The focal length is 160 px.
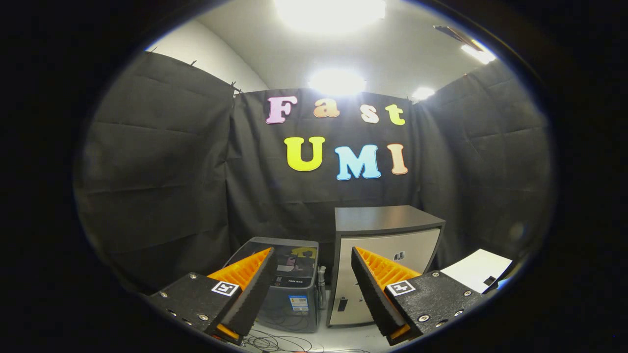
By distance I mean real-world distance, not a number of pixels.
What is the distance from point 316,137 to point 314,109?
10.98 inches

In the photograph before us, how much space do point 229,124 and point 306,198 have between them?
2.757 feet

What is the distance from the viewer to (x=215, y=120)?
862 mm

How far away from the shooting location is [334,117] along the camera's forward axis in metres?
1.11

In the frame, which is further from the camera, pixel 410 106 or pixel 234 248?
pixel 410 106

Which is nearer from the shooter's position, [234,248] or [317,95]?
[234,248]

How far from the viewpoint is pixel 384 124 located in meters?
1.14

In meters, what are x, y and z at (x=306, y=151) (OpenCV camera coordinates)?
(-0.071, -0.246, 1.060)

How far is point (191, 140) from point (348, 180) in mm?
1045

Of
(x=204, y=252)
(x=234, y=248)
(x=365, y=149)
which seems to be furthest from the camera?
(x=365, y=149)

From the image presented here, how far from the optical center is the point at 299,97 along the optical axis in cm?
108.9

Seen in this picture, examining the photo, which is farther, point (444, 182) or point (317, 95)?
point (317, 95)

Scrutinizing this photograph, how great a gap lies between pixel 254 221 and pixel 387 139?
45.59 inches

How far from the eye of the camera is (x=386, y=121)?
45.03 inches

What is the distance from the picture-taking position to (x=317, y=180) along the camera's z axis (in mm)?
1046

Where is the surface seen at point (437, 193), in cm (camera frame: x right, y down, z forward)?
(93.9, 9.3, 100.2)

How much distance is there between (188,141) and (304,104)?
86.8 centimetres

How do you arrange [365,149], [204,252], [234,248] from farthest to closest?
[365,149] > [234,248] > [204,252]

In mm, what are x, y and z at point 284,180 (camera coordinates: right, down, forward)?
(-209, -22, 1015)

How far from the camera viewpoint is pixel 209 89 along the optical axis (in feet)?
2.45

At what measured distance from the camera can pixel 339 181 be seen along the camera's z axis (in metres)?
1.06

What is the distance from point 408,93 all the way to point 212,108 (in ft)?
7.54

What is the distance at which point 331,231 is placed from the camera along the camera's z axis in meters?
1.00
